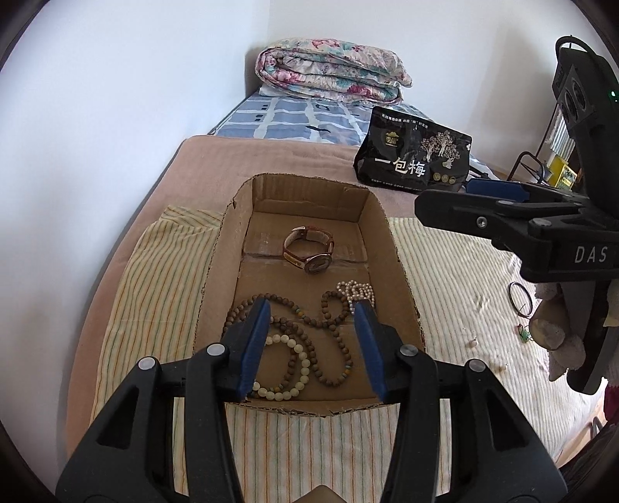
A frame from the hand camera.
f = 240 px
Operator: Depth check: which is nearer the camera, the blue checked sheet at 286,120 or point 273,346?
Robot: Point 273,346.
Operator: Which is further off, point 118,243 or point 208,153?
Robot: Point 208,153.
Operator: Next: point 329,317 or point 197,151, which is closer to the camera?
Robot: Point 329,317.
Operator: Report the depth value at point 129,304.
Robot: 0.205m.
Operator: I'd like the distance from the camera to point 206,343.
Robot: 0.159m.
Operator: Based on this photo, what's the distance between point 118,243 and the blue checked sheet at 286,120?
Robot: 0.615m.
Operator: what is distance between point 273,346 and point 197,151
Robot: 0.430m.
